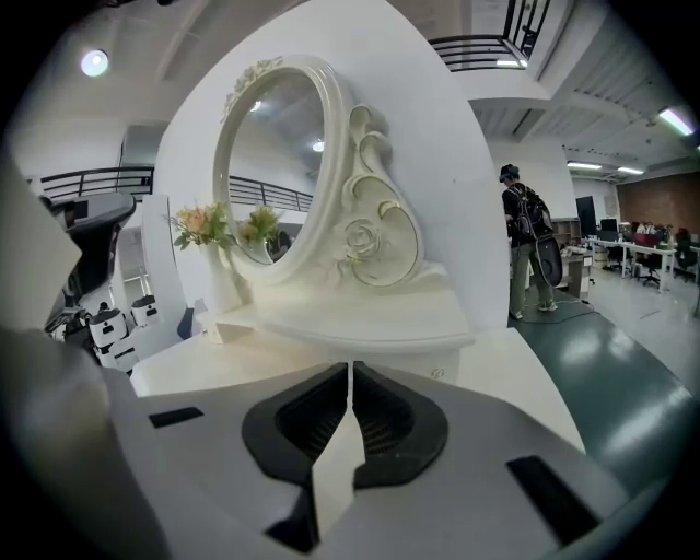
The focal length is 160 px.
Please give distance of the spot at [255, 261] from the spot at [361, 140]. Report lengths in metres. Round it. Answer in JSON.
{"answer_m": 0.39}
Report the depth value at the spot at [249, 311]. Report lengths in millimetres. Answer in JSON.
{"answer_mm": 383}
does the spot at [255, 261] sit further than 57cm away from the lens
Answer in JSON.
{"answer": false}
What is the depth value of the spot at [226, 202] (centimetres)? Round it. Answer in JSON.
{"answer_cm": 45}
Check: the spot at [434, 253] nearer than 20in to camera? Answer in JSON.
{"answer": true}
